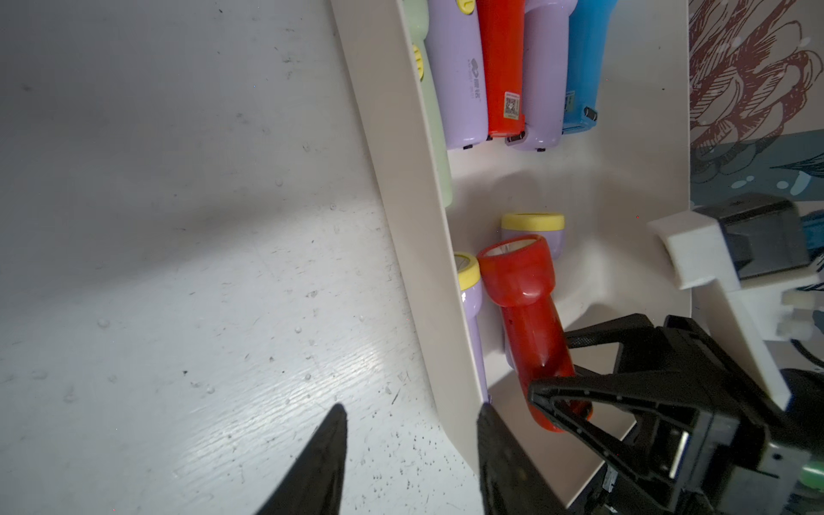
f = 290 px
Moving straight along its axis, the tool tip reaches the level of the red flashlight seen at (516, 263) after 9.9 centimetres.
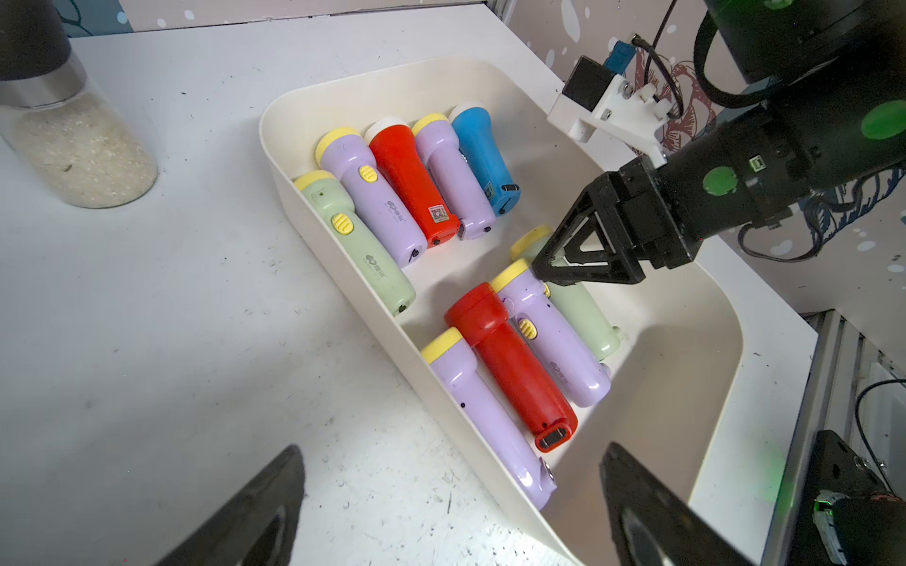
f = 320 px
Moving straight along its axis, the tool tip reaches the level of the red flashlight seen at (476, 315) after 13.8 centimetres.
